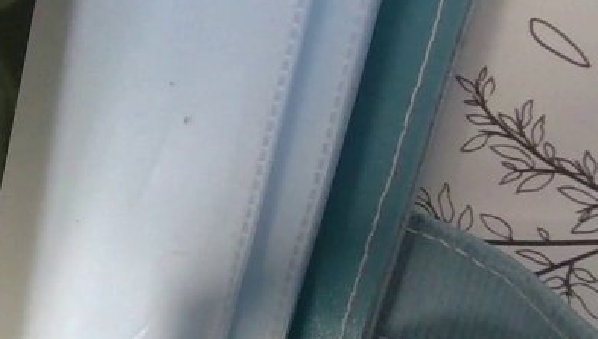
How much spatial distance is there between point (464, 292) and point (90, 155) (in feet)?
0.201

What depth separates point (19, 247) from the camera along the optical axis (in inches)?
4.54

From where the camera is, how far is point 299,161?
8.9 centimetres

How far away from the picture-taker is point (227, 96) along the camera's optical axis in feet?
0.302

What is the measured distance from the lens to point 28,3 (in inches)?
4.22

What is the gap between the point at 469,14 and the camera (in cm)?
8.8

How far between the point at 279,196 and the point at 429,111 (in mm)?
23

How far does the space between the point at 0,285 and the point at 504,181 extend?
91 mm

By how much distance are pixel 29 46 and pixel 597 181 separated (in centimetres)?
9.1

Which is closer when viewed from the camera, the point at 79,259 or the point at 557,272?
the point at 557,272

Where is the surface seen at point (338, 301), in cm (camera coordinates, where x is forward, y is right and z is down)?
(9.3, 0.5, 1.9)

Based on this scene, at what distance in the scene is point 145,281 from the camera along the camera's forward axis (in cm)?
10.1

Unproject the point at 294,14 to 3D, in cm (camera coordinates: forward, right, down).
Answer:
(8.6, -0.1, -2.0)

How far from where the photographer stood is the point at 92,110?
0.104 metres

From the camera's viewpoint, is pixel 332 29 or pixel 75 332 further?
pixel 75 332

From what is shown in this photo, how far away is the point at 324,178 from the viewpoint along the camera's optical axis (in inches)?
3.47
